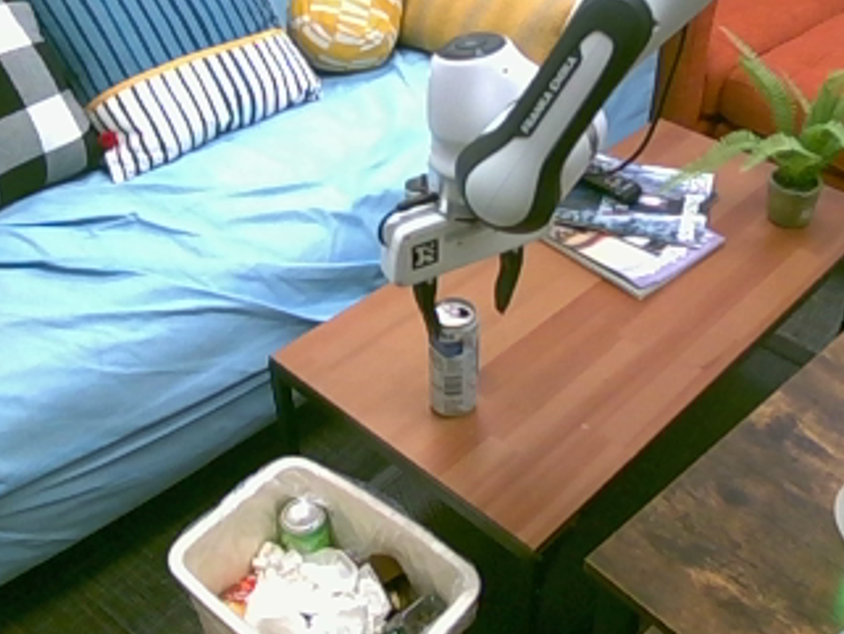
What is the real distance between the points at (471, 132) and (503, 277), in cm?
23.2
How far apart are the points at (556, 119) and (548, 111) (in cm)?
0.9
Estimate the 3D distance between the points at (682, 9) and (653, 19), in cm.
2.6
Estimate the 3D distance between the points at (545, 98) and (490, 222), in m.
0.131
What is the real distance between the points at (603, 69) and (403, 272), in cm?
34.8
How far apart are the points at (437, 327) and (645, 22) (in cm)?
47.3
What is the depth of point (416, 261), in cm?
108.3
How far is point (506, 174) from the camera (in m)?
0.901
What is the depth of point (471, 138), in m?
1.005
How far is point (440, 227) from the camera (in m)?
1.074
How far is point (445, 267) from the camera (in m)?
1.108
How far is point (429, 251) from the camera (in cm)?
108.5
